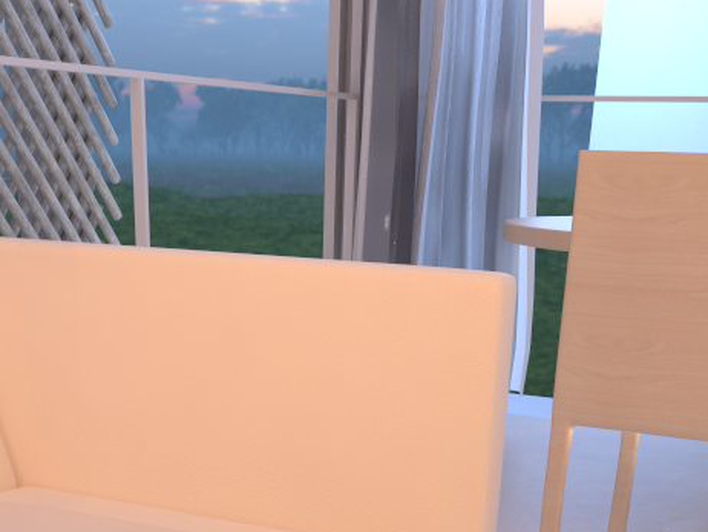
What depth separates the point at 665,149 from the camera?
27.6 ft

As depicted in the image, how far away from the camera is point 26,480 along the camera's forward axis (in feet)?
2.79

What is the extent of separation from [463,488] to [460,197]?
61.4 inches

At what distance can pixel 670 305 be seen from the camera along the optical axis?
111 centimetres

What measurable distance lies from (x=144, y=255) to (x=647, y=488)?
3.89ft

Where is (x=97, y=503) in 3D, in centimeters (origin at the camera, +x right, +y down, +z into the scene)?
(-16, 13, 79)

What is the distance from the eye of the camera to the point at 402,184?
223 centimetres

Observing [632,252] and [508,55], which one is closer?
[632,252]

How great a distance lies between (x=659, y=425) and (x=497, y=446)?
1.48 feet

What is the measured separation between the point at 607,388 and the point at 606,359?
2cm

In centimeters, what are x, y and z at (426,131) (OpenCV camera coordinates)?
(11, -19, 225)

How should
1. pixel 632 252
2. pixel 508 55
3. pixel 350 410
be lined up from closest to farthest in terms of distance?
pixel 350 410 → pixel 632 252 → pixel 508 55

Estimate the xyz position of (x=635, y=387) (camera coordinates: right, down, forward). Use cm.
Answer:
(24, 10, 112)

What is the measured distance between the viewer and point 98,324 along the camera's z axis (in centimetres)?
81

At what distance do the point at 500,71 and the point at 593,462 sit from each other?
60cm

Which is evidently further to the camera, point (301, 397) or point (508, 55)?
point (508, 55)

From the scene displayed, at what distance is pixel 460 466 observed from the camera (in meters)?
0.70

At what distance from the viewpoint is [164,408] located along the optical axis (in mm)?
792

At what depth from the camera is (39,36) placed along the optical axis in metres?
4.40

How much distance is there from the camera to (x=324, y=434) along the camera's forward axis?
74 cm

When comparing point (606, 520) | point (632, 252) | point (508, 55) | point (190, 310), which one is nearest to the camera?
point (190, 310)

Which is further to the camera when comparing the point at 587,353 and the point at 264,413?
the point at 587,353

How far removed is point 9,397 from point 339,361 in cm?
25
